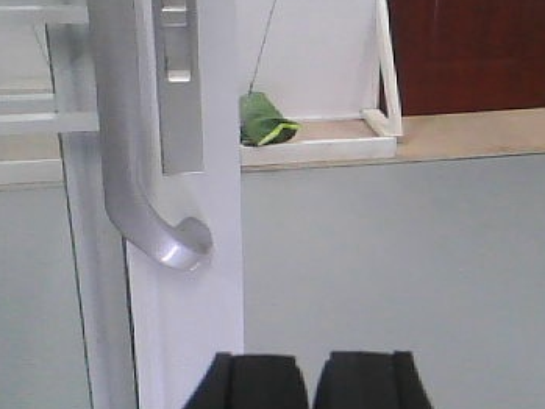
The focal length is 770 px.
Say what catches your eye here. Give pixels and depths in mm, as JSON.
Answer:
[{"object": "lock plate", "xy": [175, 25], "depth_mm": 472}]

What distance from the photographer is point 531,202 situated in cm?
259.6

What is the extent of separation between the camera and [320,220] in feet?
8.006

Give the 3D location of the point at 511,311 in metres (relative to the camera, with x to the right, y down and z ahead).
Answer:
(0.614, 0.276, 1.948)

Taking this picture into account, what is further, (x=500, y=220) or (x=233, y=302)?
(x=500, y=220)

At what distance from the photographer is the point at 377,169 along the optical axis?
9.358 ft

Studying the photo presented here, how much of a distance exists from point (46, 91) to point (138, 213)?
0.094 metres

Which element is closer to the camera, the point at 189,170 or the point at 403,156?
the point at 189,170

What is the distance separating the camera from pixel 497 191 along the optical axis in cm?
266.6

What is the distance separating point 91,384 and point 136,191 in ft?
0.573

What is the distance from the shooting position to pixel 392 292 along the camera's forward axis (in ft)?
6.644

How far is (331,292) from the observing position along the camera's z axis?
2025 millimetres

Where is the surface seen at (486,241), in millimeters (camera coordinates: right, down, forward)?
(652, 113, 2313)

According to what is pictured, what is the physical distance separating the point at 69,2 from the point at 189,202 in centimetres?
14.5

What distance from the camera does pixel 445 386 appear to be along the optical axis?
5.464 feet

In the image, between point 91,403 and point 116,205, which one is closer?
point 116,205

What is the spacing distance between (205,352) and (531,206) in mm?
2201

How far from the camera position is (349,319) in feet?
6.232
